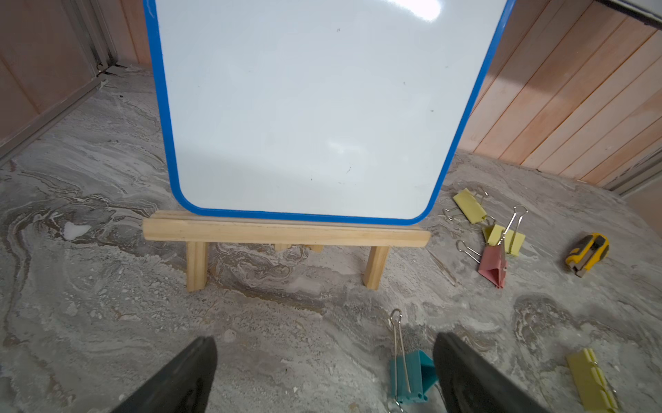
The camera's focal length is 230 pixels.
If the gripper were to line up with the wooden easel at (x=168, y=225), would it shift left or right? Left
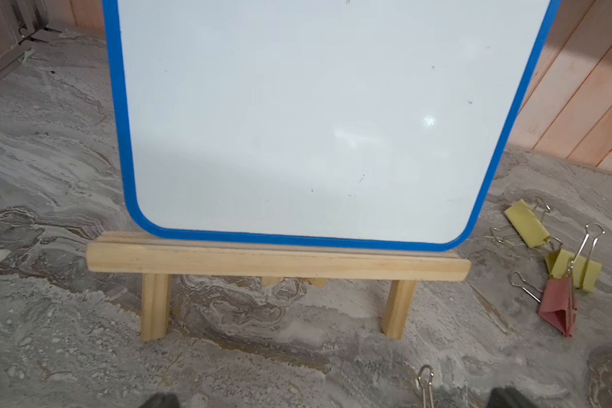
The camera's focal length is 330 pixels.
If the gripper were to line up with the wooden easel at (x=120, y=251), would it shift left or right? Left
